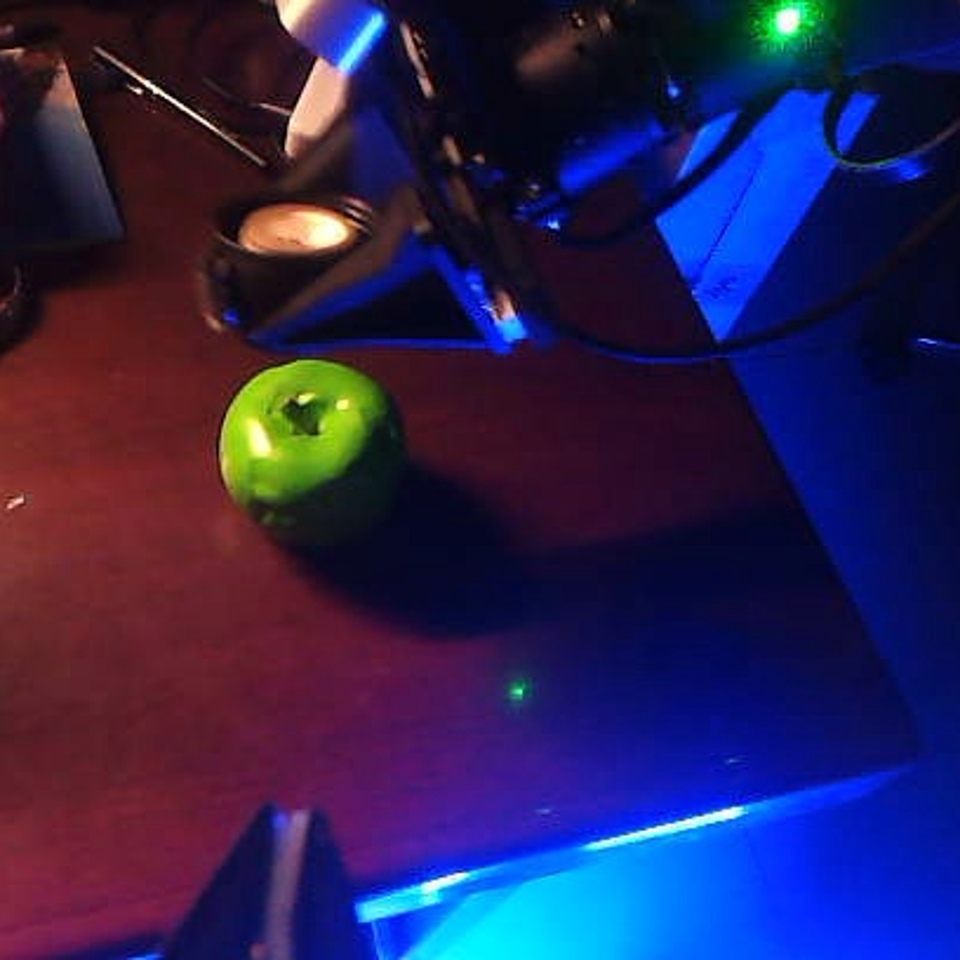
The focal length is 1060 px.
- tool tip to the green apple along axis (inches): 12.5
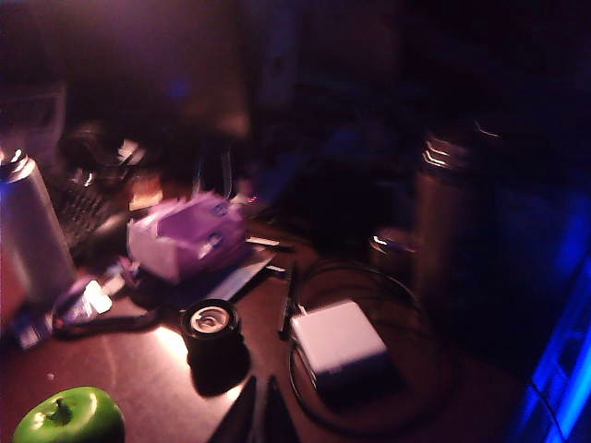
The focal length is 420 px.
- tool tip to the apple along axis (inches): 5.3
